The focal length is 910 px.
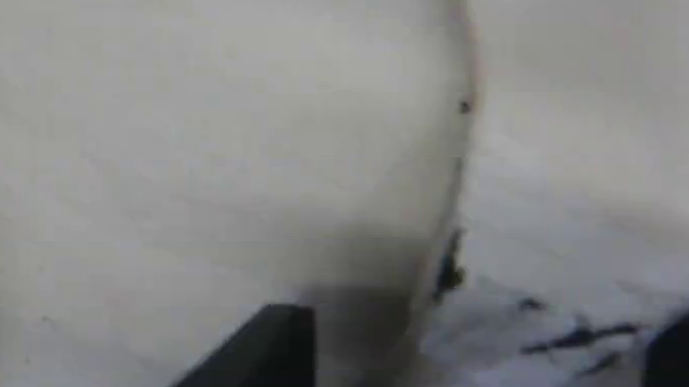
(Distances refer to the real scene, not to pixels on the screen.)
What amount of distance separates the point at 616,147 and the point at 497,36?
0.018 meters

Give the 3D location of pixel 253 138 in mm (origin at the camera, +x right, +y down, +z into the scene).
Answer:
(-11, -7, 118)

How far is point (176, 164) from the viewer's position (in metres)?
0.122

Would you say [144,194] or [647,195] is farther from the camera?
[144,194]

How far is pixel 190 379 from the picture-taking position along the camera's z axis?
97 mm

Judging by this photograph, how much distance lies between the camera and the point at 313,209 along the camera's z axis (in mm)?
119

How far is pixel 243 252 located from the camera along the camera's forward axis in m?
0.124

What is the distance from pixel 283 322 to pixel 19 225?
43 millimetres

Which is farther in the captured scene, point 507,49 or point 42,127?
point 42,127

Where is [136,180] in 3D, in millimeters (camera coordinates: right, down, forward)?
(-27, -2, 124)

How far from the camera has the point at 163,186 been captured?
0.123 metres

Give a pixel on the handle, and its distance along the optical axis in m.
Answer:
(529, 238), 0.103 m

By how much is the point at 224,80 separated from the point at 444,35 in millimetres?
28

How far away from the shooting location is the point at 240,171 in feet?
0.392

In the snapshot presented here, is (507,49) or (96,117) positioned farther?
(96,117)

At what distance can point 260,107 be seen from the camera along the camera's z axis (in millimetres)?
116

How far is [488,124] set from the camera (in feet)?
0.333

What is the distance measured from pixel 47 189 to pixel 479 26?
6.3 centimetres
